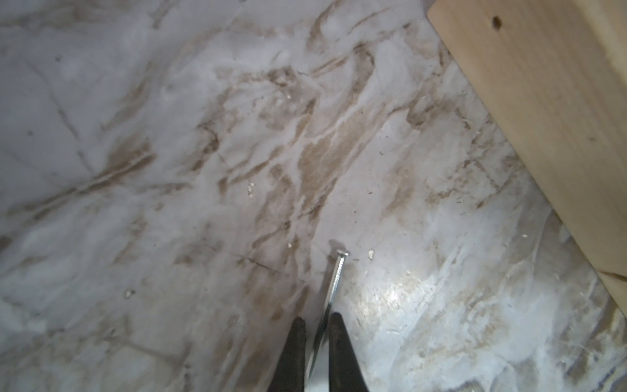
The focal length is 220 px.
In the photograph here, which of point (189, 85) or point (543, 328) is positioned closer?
point (189, 85)

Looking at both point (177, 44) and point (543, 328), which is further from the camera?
point (543, 328)

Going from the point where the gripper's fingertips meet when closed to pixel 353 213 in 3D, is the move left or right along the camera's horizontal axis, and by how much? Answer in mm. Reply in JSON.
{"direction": "right", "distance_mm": 19}

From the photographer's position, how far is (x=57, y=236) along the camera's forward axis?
0.087 meters

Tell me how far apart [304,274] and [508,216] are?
10.1cm

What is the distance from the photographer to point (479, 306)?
0.348 ft

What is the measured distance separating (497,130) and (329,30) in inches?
3.43

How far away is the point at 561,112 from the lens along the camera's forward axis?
7.8 cm

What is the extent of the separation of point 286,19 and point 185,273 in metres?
0.107

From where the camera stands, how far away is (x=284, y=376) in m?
0.066

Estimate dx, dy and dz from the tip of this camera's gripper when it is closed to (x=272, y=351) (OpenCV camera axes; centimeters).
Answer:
(-1.7, 1.0, 0.2)

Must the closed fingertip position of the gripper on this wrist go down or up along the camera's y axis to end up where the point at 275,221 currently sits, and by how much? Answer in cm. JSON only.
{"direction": "up", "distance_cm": 4.3}

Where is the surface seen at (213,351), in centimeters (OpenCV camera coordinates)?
(-4.1, 5.9, 9.5)

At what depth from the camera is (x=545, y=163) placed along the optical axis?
0.310 feet

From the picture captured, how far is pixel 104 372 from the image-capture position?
9.1cm

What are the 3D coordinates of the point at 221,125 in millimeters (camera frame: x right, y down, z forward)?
(-36, -30, 90)

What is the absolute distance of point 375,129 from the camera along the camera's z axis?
97mm

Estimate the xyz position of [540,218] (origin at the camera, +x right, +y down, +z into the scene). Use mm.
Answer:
(112, 6, 107)

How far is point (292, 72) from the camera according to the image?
0.092 meters

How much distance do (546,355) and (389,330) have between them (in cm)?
8.5

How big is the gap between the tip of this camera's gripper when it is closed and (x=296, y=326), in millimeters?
10

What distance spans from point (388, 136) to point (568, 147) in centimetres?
6.5

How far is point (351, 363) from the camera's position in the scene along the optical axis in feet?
0.226

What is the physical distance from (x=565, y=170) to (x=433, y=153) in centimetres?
4.9
